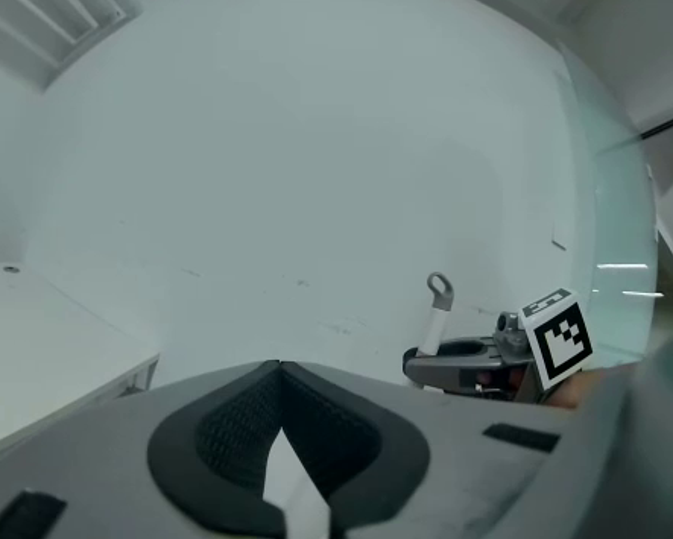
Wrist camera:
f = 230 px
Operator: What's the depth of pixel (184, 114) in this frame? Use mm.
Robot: About 495 millimetres
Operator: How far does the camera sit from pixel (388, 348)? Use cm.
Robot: About 58.0 centimetres
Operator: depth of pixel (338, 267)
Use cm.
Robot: About 55.7 centimetres
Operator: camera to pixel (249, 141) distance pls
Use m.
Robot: About 0.523 metres
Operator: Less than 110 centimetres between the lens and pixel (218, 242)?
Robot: Yes
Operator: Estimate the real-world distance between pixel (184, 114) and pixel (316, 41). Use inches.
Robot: About 19.3 inches
